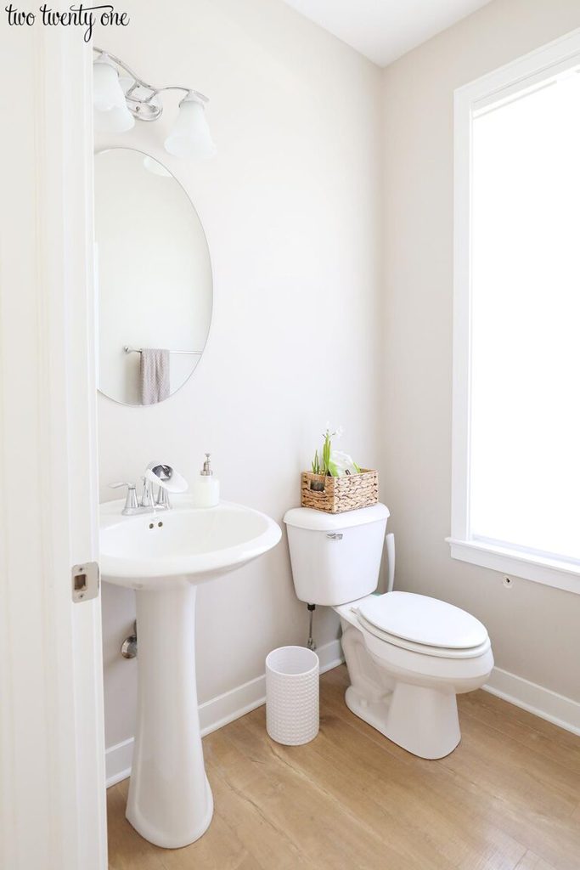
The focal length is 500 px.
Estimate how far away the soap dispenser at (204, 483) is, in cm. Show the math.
Opposite edges: (206, 453), (206, 507)
Physical size ≈ 16.8 cm
Size in pixels = 507 - 453 = 54 px
Depth = focal length × physical size / size in pixels = 500 × 16.8 / 54 = 155.6 cm
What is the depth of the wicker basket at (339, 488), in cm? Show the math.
Opposite edges: (300, 493), (378, 490)
Physical size ≈ 31.1 cm
Size in pixels = √((378 - 300)² + (493 - 490)²) = 78 px
Depth = focal length × physical size / size in pixels = 500 × 31.1 / 78 = 199.4 cm
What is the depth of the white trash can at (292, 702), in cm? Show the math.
Opposite edges: (292, 646), (292, 746)
Physical size ≈ 34.6 cm
Size in pixels = 746 - 646 = 100 px
Depth = focal length × physical size / size in pixels = 500 × 34.6 / 100 = 173.0 cm
